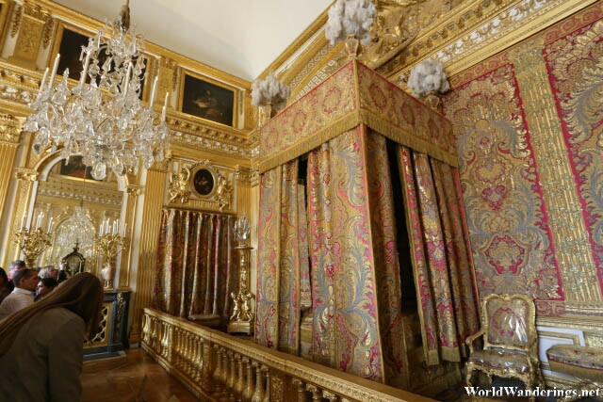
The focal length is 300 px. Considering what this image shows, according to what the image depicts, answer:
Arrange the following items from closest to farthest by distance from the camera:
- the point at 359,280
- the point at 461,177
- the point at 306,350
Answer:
1. the point at 359,280
2. the point at 306,350
3. the point at 461,177

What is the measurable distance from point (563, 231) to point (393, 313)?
6.73ft

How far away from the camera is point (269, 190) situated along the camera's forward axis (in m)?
3.31

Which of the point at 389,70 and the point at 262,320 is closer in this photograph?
the point at 262,320

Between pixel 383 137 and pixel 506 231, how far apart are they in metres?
1.83

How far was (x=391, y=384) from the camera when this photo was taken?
6.63ft

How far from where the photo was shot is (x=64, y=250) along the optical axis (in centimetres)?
512

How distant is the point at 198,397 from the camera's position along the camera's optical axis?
2785 millimetres

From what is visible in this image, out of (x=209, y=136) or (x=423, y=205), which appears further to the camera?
(x=209, y=136)

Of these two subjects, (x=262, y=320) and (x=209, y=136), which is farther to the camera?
(x=209, y=136)

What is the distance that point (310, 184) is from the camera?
2.88 meters

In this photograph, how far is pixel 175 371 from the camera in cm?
339

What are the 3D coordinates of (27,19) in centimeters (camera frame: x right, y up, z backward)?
(-508, 338, -548)

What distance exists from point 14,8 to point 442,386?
8905 millimetres

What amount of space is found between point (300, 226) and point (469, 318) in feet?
6.61

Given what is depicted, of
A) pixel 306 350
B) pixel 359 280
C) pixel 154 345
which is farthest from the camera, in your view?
pixel 154 345

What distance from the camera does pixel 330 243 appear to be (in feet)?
8.45

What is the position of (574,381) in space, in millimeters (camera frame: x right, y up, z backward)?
(2382, -1580, -2578)

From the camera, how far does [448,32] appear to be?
13.0 ft

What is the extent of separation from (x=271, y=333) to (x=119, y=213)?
460cm

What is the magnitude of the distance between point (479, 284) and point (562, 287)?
729mm

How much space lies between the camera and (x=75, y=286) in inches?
59.6

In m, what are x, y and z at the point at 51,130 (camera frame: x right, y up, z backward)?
(-2.88, 0.81, -3.40)
